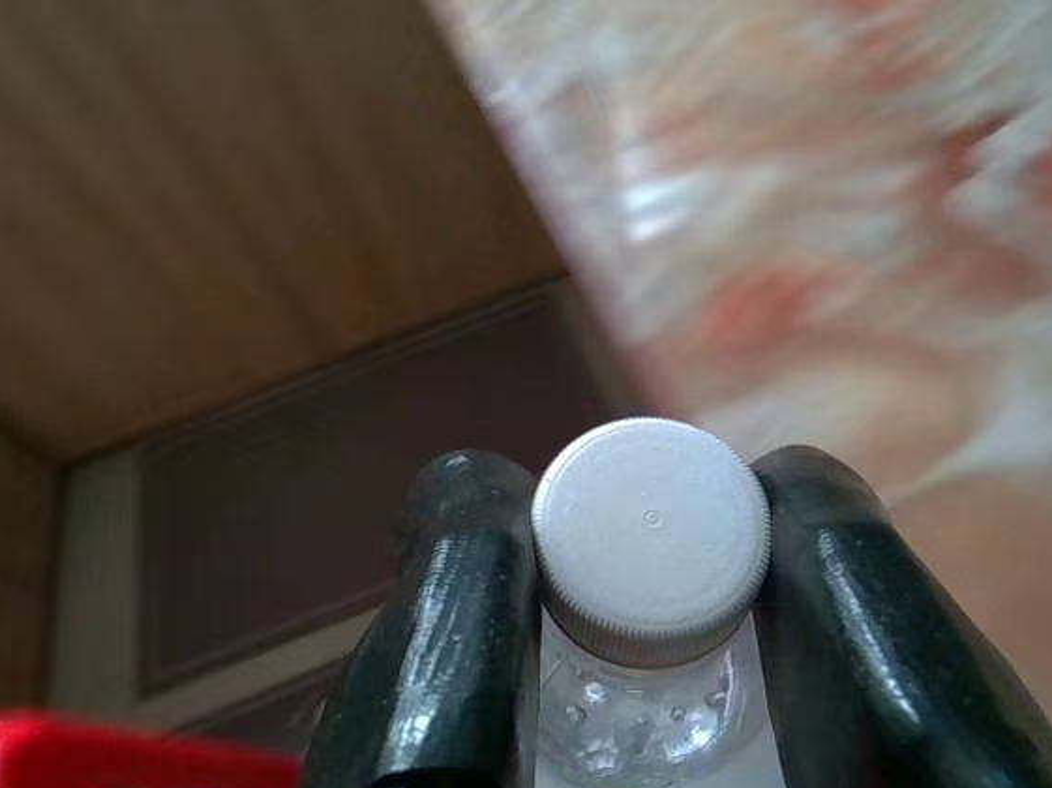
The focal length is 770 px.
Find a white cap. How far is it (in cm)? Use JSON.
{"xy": [649, 515], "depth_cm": 8.5}
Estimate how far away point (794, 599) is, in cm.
7.4
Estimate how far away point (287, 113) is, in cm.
93.9
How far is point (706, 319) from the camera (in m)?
0.266
